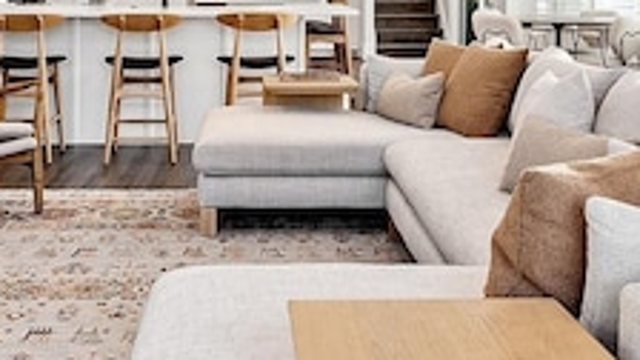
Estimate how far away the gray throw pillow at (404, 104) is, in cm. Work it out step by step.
Edges: (374, 101), (441, 101)
True size ≈ 31.8 cm
Apparent size = 441 - 374 = 67 px
Focal length ≈ 1050 px
Depth = focal length · true size / apparent size = 1050 · 31.8 / 67 = 498.4 cm
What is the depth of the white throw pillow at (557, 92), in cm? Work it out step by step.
Edges: (513, 100), (595, 100)
True size ≈ 29.5 cm
Apparent size = 595 - 513 = 82 px
Depth = focal length · true size / apparent size = 1050 · 29.5 / 82 = 377.7 cm
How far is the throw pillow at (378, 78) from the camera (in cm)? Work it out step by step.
Edges: (360, 74), (421, 74)
True size ≈ 31.9 cm
Apparent size = 421 - 360 = 61 px
Depth = focal length · true size / apparent size = 1050 · 31.9 / 61 = 549.1 cm
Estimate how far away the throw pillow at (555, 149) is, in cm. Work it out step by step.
Edges: (499, 186), (611, 143)
True size ≈ 39.6 cm
Apparent size = √((611 - 499)² + (186 - 143)²) = 120 px
Depth = focal length · true size / apparent size = 1050 · 39.6 / 120 = 346.5 cm
